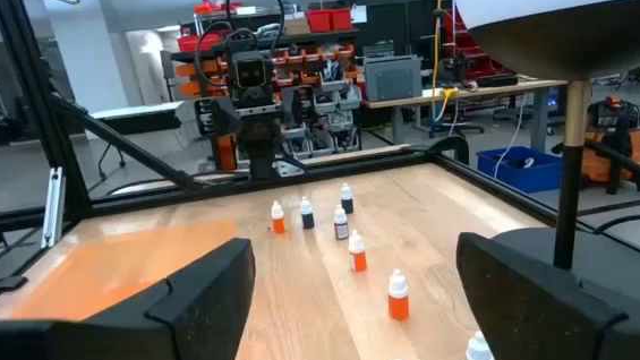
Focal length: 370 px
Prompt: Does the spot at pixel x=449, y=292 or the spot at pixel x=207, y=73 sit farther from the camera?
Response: spot at pixel x=207, y=73

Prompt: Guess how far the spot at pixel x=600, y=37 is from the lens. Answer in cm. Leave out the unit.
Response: 24.2

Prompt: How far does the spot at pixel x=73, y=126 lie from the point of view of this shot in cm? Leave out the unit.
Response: 67.1

